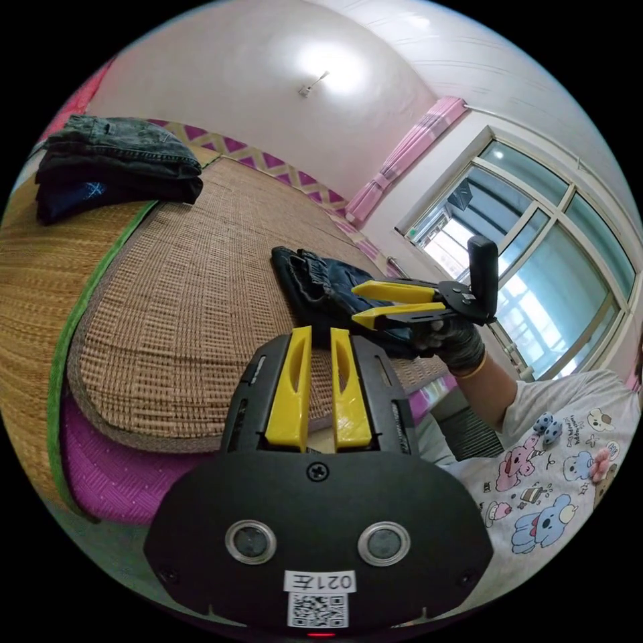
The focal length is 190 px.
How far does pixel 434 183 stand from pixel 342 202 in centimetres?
106.2

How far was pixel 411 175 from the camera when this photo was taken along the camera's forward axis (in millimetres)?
1450

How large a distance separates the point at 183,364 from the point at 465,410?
5.274 feet

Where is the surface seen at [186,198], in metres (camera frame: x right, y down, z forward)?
(-0.361, -0.335, 0.341)

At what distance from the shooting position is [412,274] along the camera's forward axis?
1.488m

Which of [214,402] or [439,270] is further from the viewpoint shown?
[439,270]

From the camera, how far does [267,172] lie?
4.667 feet

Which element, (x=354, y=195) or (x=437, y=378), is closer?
(x=437, y=378)

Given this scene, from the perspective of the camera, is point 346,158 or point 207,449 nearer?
point 207,449

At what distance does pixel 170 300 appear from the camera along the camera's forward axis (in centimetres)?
21.5

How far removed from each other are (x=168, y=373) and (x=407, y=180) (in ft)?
7.572

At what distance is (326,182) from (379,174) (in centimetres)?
57.7

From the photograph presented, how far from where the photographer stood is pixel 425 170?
1334mm

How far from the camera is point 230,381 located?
0.208 meters

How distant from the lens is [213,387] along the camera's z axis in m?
0.190

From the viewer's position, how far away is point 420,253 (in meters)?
1.460

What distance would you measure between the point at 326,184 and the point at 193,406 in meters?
2.278

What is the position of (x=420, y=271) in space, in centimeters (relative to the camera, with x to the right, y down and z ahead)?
(81.6, -47.8, 144.6)

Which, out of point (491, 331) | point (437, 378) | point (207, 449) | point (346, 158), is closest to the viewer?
point (207, 449)

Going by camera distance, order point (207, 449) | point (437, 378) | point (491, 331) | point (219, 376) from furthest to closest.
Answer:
point (491, 331) > point (437, 378) > point (219, 376) > point (207, 449)

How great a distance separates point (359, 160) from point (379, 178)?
0.316 meters

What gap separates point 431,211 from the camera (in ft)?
4.911

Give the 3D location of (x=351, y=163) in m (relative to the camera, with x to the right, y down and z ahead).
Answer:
(0.280, -1.756, 1.560)
